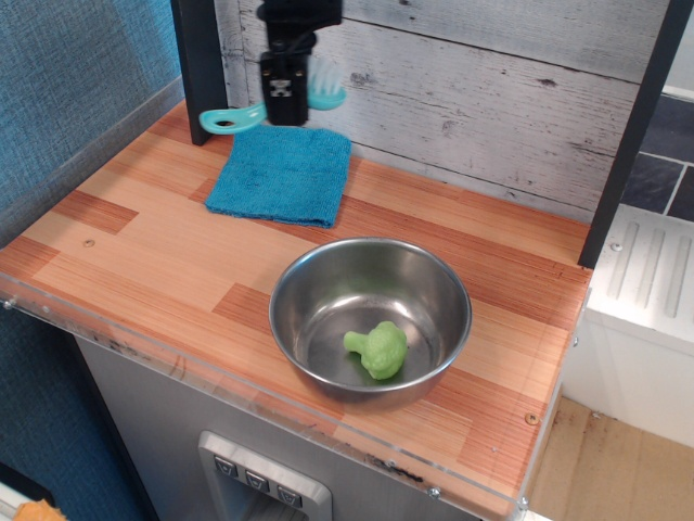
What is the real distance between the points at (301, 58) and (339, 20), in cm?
3.3
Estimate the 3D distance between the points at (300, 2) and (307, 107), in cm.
6.2
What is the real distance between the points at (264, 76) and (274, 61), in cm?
1.2
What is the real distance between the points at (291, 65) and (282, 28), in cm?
2.1
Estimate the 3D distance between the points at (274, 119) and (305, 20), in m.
0.065
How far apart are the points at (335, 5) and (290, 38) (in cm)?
3.6
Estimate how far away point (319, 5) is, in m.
0.386
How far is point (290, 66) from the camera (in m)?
0.388
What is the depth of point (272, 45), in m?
0.369
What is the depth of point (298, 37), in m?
0.375
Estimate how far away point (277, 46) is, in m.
0.368
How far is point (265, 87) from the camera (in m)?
0.399
